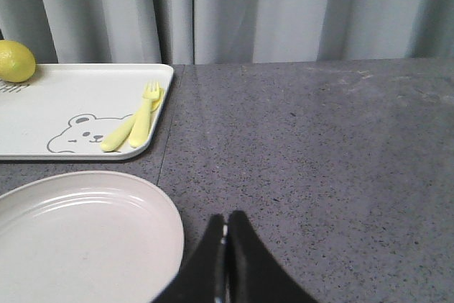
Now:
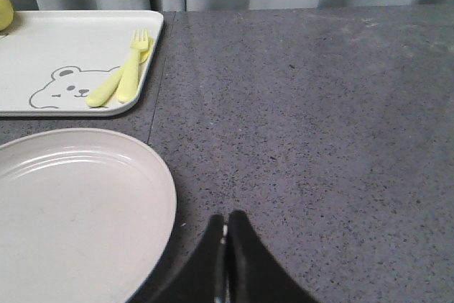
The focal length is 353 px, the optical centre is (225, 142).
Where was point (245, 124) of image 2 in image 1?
[249, 167]
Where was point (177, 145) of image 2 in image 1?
[185, 187]
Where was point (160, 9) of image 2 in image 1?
[170, 63]
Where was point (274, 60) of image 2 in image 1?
[276, 109]
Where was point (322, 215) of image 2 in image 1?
[323, 255]
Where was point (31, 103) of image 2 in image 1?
[48, 148]
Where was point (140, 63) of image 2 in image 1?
[151, 111]
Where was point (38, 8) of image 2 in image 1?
[58, 61]
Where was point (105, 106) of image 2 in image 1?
[117, 150]
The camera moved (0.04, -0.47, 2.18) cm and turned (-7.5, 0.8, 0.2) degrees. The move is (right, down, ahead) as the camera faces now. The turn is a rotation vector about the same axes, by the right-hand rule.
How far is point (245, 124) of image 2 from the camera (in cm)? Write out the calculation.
Same point in image 1: (249, 167)
Lens distortion: small
With the camera's turn undone = (249, 167) rotated by (7.5, -0.8, -0.2) degrees = (244, 121)
Disparity in y = 121 − 124 = -3 px, too small to triangulate
Estimated depth ≈ 37.7 cm
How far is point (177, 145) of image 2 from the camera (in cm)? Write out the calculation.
Same point in image 1: (185, 187)
Lens distortion: small
With the camera's turn undone = (185, 187) rotated by (7.5, -0.8, -0.2) degrees = (180, 141)
Disparity in y = 141 − 145 = -4 px, too small to triangulate
Estimated depth ≈ 35.4 cm
